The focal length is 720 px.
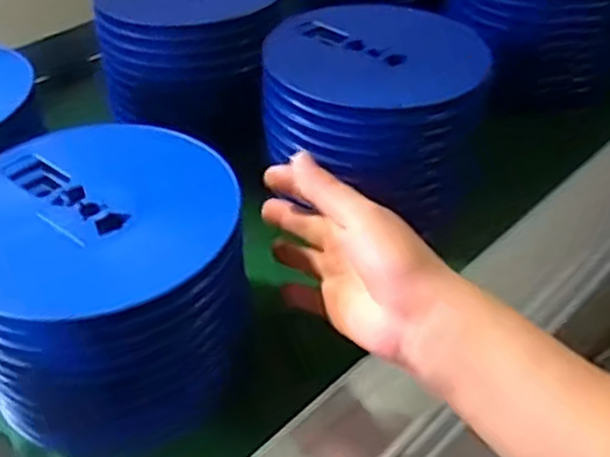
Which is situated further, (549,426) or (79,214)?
(79,214)

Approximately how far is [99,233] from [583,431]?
0.280 meters

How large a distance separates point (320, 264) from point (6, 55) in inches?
11.93

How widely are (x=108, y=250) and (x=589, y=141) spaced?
55.1 cm

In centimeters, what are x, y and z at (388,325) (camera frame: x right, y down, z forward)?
(4.5, 5.1, 38.3)

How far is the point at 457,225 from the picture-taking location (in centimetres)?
63.4

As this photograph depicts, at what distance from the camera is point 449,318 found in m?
0.368

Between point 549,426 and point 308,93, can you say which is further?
point 308,93

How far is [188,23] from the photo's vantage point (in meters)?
0.655

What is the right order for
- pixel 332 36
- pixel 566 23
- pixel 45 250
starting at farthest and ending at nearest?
pixel 566 23, pixel 332 36, pixel 45 250

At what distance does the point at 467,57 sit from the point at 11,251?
0.355 meters

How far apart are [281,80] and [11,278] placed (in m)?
0.244

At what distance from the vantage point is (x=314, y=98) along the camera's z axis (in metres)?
0.525

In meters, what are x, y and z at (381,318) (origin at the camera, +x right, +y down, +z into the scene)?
(0.041, 0.048, 0.386)

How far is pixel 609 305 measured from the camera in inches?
74.64

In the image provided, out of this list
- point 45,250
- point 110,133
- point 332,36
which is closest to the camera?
point 45,250

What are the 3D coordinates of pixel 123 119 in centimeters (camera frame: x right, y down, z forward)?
(-16.8, -10.1, 66.6)

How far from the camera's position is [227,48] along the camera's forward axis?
25.66 inches

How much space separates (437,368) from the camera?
37.2cm

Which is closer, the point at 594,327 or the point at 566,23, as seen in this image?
the point at 566,23

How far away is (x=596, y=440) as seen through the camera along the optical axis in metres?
0.349

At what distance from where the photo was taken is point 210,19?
655mm

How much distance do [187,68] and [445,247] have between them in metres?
0.282
